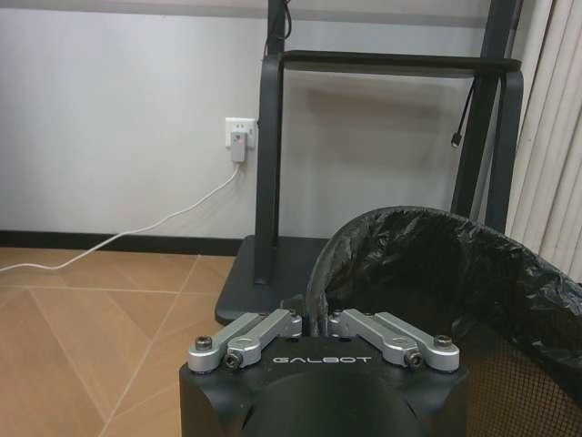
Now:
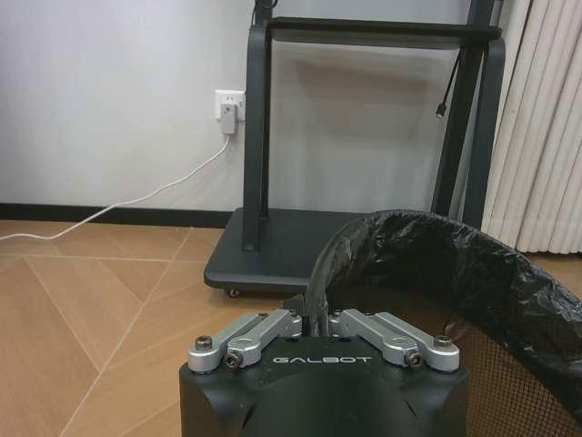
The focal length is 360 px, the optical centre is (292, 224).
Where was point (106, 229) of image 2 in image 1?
[114, 258]
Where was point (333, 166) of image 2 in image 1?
[344, 193]
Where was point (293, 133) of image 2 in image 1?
[303, 161]
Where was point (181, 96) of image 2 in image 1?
[191, 125]
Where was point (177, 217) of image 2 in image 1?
[185, 245]
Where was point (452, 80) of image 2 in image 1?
[466, 109]
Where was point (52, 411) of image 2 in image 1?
out of view
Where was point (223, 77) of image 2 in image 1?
[233, 106]
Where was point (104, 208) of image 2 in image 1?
[112, 235]
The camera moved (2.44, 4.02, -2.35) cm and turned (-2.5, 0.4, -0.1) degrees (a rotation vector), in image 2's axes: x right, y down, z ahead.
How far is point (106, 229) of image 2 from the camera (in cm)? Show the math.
In image 1: (114, 258)
Lens distortion: small
Corrected for the turn = (114, 258) rotated by (2.5, -0.4, 0.1) degrees = (111, 242)
Shift in y = 242 - 229 = 13 px
Pixels from centre = 242 - 224 = 18 px
Depth = (focal length · move down - pixels from centre · move ahead) / shift = (360 · 4.02 - 18 · (-2.35)) / 13 = (1447.2 - (-42.3)) / 13 = 1489.5 / 13 = 114.6 cm
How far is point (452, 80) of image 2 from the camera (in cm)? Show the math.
In image 1: (466, 109)
Lens distortion: small
Corrected for the turn = (466, 109) rotated by (2.5, -0.4, 0.1) degrees = (466, 92)
Shift in x = 466 - 452 = 14 px
Pixels from centre = 466 - 292 = 174 px
Depth = (focal length · move right - pixels from centre · move ahead) / shift = (360 · 2.44 - 174 · (-2.35)) / 14 = (878.4 - (-408.9)) / 14 = 1287.3 / 14 = 92.0 cm
